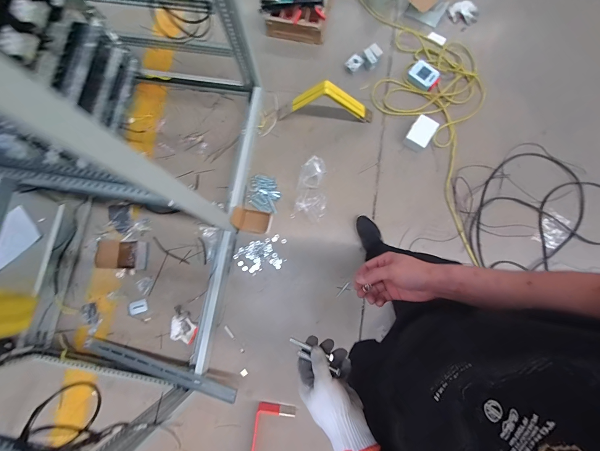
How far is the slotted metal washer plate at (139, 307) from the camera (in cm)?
129.2
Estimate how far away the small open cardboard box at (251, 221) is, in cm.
128.8
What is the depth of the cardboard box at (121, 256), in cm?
130.0
